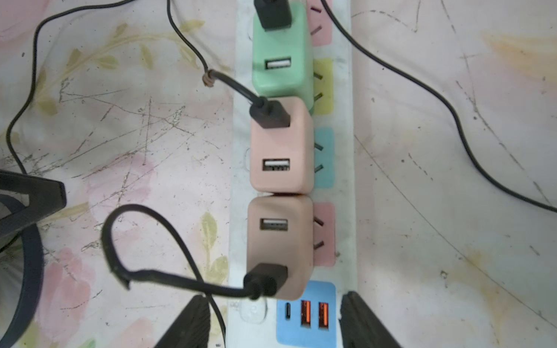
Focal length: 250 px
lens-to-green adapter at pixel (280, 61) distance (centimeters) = 12.3
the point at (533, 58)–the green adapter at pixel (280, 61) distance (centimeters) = 16.5
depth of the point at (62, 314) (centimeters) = 21.3
